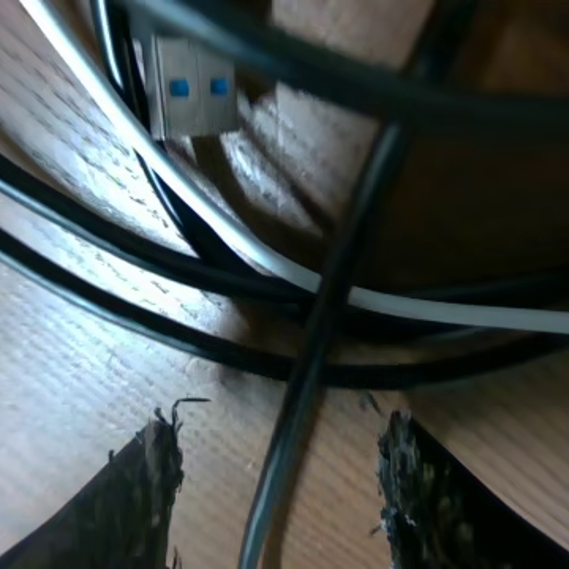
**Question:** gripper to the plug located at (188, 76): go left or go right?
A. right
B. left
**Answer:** B

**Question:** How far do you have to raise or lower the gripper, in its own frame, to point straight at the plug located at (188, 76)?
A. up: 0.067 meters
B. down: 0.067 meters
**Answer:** A

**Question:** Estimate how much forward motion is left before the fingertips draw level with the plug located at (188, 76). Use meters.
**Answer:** 0.012 meters

